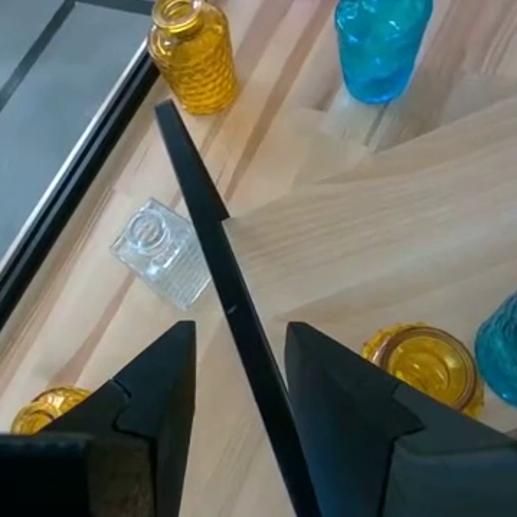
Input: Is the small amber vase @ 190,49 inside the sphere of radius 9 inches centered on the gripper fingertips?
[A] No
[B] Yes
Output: [A] No
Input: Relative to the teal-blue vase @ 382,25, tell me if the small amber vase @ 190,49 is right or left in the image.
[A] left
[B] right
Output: [A] left
